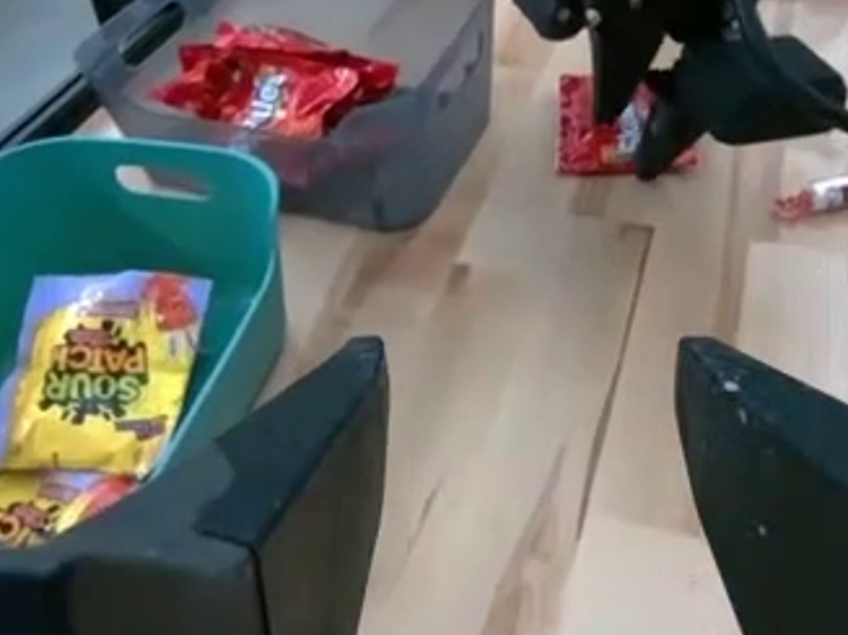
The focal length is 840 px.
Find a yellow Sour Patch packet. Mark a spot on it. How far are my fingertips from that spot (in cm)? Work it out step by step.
Where the fingertips would meet: at (536, 372), depth ≈ 11.0 cm
Yellow Sour Patch packet: at (84, 415), depth ≈ 31.7 cm
Forward = object depth - fingertip depth = 31.7 - 11.0 = 20.7 cm
Right of the fingertips ≈ -15.2 cm
Down from the fingertips ≈ 5.3 cm
Distance = √(forward² + right² + down²) = √(20.7² + (-15.2)² + 5.3²) = 26.2 cm
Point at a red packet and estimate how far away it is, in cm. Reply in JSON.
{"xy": [592, 143], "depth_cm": 45.0}
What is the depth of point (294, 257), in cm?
41.5
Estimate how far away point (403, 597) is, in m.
0.283
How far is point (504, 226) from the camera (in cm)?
41.5
